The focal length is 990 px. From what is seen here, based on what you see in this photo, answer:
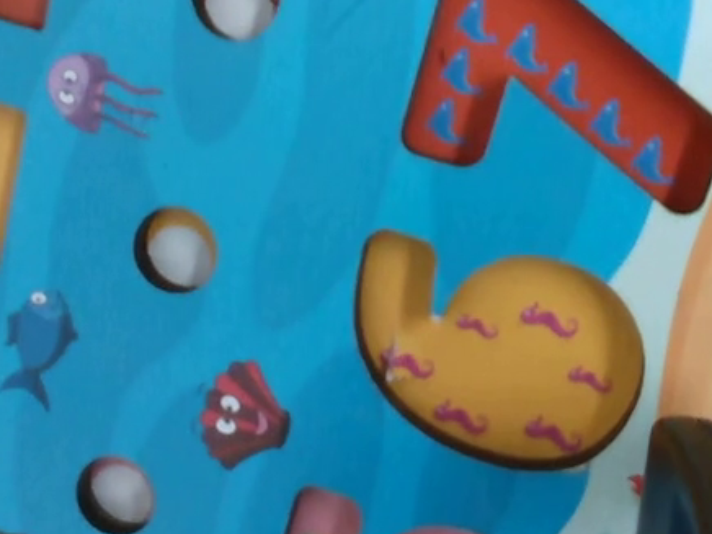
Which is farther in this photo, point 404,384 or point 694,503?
point 404,384

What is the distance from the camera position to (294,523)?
140 millimetres

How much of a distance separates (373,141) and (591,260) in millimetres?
31

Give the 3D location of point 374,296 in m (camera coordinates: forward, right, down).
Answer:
(0.133, 0.003, 0.004)

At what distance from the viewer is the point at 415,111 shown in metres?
0.126

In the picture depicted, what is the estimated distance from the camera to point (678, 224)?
122mm

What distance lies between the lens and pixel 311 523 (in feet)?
0.458

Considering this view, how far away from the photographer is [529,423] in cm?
13.1

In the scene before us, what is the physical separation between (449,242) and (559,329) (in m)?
0.018

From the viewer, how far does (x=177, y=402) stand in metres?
0.139

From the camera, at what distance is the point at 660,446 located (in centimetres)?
11.1

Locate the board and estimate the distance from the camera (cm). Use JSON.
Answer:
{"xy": [291, 165], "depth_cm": 13.1}

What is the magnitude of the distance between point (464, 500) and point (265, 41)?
6.6 centimetres

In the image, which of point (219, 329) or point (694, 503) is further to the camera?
point (219, 329)

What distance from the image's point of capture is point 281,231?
13.2cm

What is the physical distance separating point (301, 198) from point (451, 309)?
0.025 metres

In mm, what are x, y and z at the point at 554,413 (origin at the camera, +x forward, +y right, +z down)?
(130, 26, 19)

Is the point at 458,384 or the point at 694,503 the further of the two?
the point at 458,384
